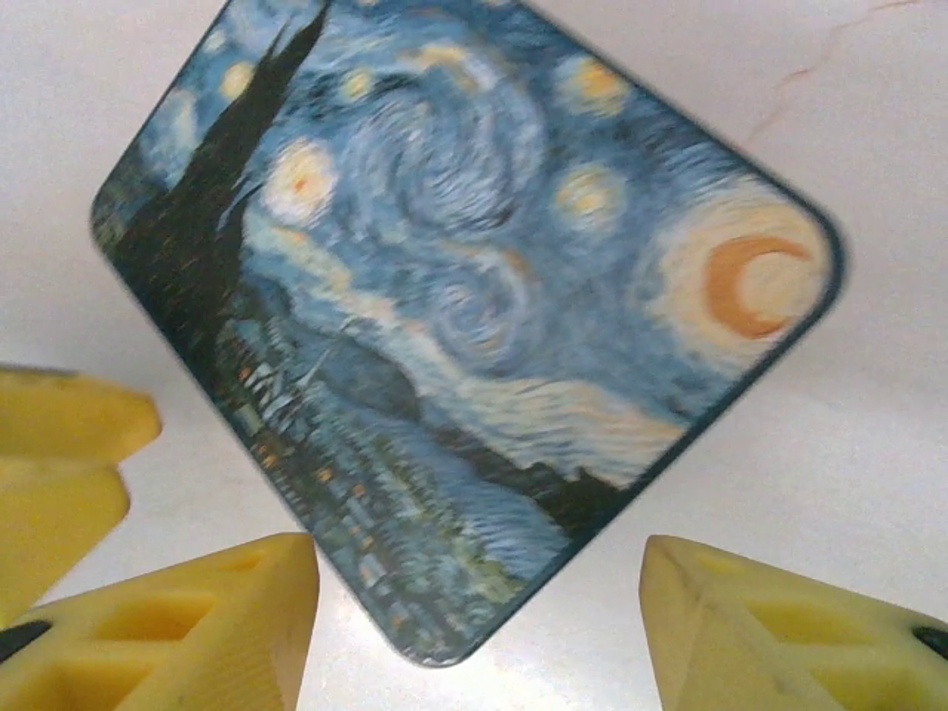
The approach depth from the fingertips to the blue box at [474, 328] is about five centimetres.
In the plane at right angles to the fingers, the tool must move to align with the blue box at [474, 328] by zero centimetres to the left and two centimetres up.
